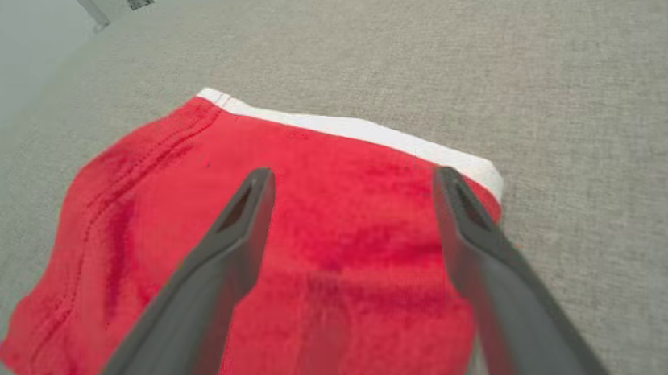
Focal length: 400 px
Q: Measure how much further back the spot at pixel (449, 36) is relative to the spot at pixel (521, 302). Report lengths in cm. Reply in plain English.
A: Approximately 16.2 cm.
Q: I'd like the distance from the camera to the spot at pixel (40, 203). Report lengths in cm. Reply in plain English.
A: The spot at pixel (40, 203) sits about 29.8 cm away.
Q: Is the camera closer to the spot at pixel (431, 124) than to the spot at pixel (595, 175)? Return a boolean.
A: false
Q: Seen from the camera, which is farther off, the spot at pixel (109, 59) or the spot at pixel (375, 85)? Reply in plain English.
A: My answer is the spot at pixel (109, 59).
